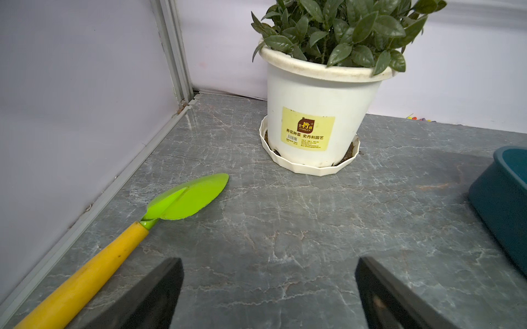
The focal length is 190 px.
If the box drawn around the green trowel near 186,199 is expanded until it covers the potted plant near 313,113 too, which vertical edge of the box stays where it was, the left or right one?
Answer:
left
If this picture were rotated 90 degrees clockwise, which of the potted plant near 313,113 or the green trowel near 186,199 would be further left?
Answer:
the green trowel
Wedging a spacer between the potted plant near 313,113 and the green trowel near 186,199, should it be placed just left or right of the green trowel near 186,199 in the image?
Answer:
right
